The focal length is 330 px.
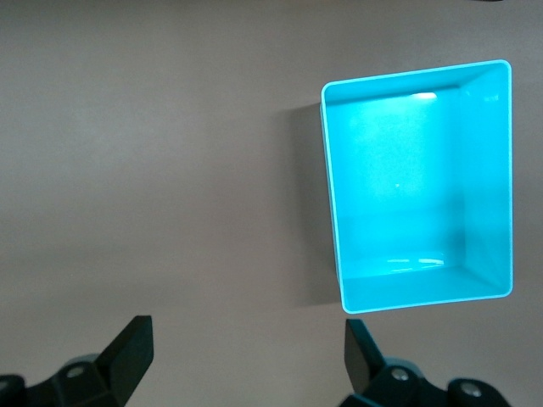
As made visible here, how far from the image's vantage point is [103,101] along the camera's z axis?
525mm

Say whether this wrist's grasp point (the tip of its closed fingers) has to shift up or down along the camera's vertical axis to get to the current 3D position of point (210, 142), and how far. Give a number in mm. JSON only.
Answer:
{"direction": "up", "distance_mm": 161}

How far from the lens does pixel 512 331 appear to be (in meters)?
0.583

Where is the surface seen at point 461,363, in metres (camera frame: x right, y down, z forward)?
(0.344, 0.291, 0.597)

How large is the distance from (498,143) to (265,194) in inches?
13.43

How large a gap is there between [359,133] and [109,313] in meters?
0.540

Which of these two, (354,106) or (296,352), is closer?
(354,106)

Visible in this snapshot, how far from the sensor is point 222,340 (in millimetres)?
598

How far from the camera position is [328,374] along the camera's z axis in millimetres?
606

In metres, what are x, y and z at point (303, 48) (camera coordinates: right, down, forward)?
(0.046, -0.241, 0.505)

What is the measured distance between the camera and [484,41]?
498mm

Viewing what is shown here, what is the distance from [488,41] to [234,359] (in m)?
0.677

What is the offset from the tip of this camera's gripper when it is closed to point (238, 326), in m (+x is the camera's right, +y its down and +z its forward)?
(-0.052, 0.161, 0.428)

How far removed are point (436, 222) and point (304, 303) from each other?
266mm

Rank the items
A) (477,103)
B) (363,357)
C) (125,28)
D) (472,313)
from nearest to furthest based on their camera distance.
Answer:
(363,357), (477,103), (125,28), (472,313)

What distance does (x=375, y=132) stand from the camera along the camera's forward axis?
0.525m

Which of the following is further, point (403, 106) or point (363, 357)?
point (403, 106)

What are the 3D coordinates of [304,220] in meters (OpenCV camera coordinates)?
(0.051, 0.026, 0.554)

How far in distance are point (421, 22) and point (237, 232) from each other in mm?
438

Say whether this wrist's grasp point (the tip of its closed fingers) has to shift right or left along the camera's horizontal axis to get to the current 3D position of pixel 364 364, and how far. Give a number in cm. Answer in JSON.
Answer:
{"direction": "right", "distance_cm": 4.3}

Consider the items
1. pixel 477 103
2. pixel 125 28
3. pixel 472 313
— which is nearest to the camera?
pixel 477 103

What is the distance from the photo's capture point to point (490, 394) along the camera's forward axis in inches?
3.65

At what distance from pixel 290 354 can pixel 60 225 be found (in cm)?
46.8

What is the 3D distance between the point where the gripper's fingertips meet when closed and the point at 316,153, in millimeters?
405

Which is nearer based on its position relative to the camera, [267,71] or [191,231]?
[267,71]

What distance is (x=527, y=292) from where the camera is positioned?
1.869ft

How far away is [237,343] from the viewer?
0.598m
